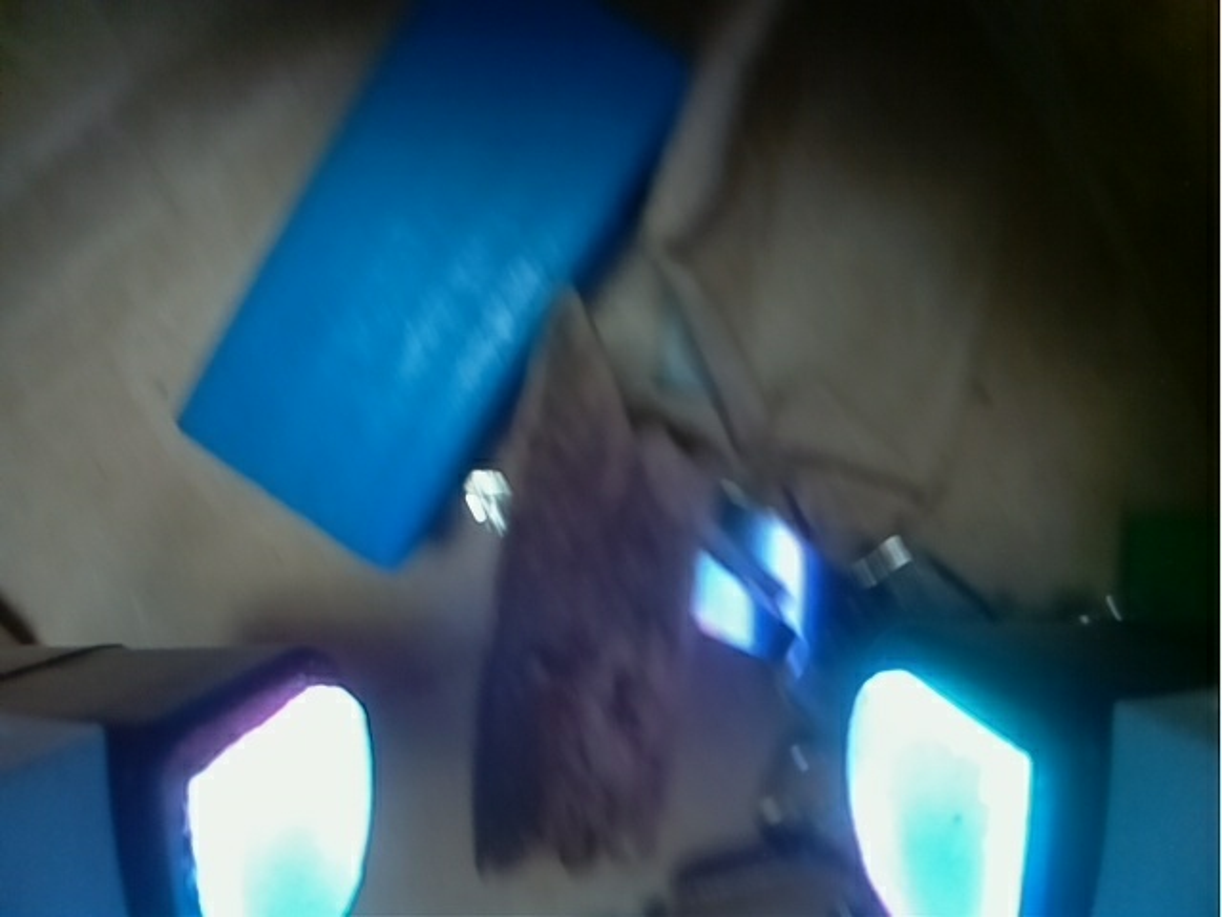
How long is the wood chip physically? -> Roughly 6.3 cm
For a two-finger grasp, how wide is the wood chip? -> Roughly 2.5 cm
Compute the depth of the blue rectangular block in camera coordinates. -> Roughly 7.3 cm
